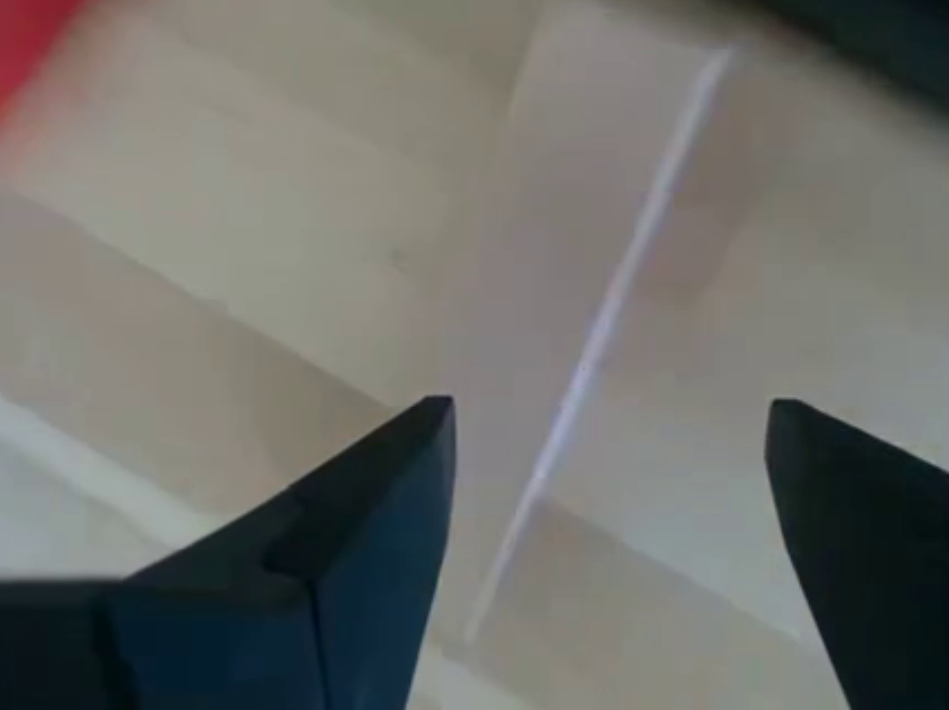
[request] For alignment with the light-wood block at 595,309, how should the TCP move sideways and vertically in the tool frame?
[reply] Move the gripper 0.2 cm to the left and 0.6 cm up.
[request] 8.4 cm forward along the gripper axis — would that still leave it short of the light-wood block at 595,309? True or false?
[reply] False.
